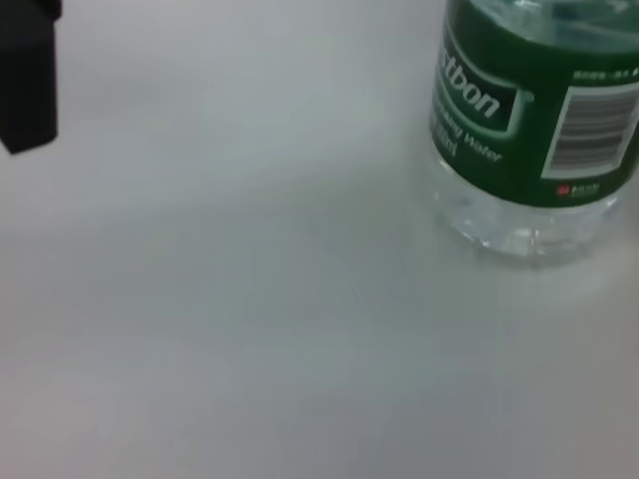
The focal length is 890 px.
Question: Which is the far one, the surface at (342, 410) or the surface at (227, 53)?
Answer: surface at (227, 53)

Question: Need depth of the surface at (191, 422) from the camera. Give it in inches. Digits only.
Answer: 8.6

Question: 5 inches — is the surface at (620, 358) closer than that to the camera?
Answer: No.

Question: Between the surface at (342, 410) and the surface at (247, 308), what's the distance? Give it in inches. Digits only.
Answer: 1.5

Question: How distant is the surface at (620, 358) from the surface at (518, 198)? Give it in inches. Digits only.
Answer: 2.0

Question: I need the actual distance from the surface at (191, 422) to the surface at (227, 53), not the on-screen one. Give it in inches. Digits only.
Answer: 5.7

Question: depth of the surface at (247, 308)
Give it in inches. Digits only.
Answer: 9.4

